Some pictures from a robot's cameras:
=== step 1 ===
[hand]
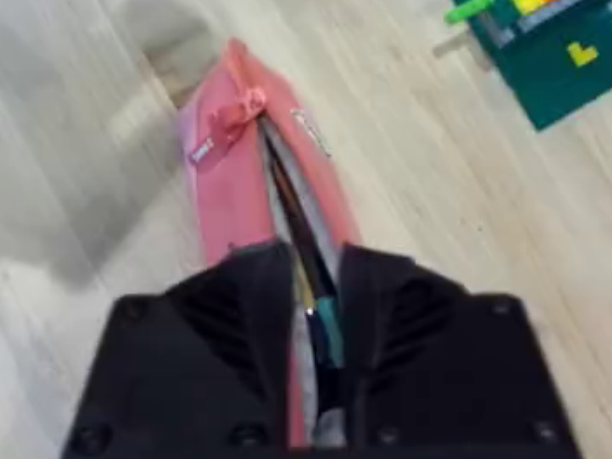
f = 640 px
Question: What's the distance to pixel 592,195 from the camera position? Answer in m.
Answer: 0.423 m

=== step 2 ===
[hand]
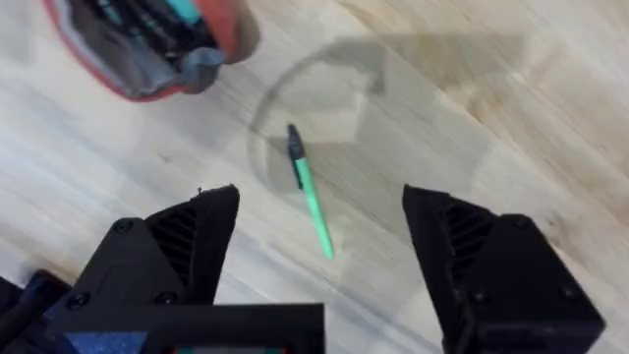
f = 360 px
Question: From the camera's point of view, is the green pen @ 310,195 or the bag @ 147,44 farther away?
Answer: the green pen

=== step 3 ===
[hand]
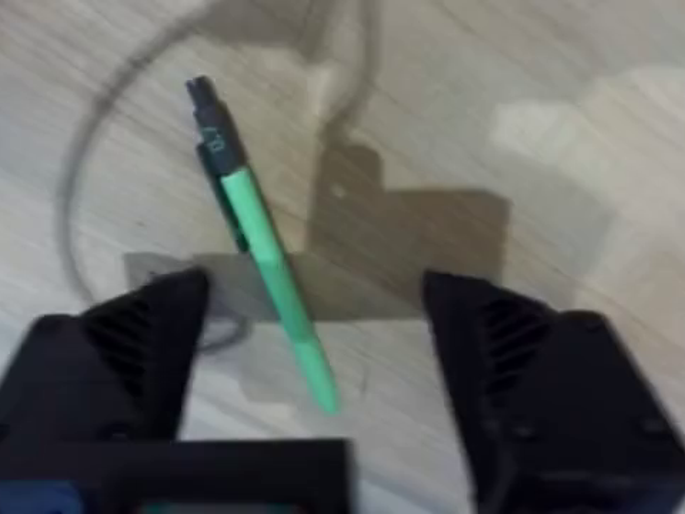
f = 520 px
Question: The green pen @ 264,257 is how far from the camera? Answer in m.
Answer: 0.195 m

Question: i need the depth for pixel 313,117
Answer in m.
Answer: 0.182 m

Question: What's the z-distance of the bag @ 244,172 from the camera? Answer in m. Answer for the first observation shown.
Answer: 0.319 m

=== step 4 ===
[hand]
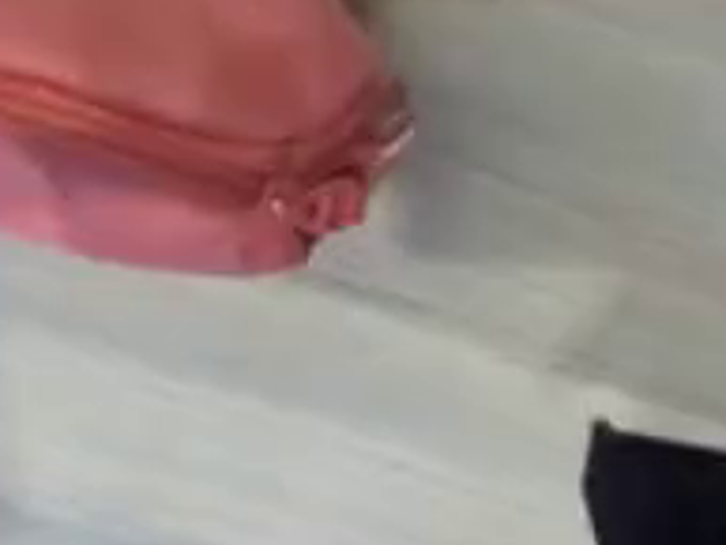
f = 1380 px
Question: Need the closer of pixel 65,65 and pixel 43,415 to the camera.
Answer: pixel 65,65

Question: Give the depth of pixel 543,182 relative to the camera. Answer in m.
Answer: 0.347 m

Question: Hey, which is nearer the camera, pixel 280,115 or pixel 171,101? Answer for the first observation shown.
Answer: pixel 280,115

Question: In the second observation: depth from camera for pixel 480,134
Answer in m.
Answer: 0.333 m

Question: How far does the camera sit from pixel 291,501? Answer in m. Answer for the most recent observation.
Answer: 0.395 m

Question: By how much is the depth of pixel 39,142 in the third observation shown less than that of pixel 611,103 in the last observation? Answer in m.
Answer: 0.157 m

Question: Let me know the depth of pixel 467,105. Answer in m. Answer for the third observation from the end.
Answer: 0.325 m

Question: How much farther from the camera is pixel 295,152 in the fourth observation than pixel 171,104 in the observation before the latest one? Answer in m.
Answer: 0.097 m

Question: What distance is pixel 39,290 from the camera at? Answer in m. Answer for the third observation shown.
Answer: 0.204 m

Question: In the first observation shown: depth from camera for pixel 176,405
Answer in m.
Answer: 0.120 m

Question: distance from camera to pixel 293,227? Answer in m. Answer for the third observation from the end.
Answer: 0.372 m

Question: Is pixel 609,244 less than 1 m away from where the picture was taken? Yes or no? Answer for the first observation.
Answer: yes

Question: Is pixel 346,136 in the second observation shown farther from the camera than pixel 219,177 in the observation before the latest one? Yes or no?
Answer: yes

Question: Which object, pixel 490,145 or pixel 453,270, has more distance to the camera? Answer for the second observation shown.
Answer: pixel 490,145

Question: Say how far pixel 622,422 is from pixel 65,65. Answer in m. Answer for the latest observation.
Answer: 0.186 m

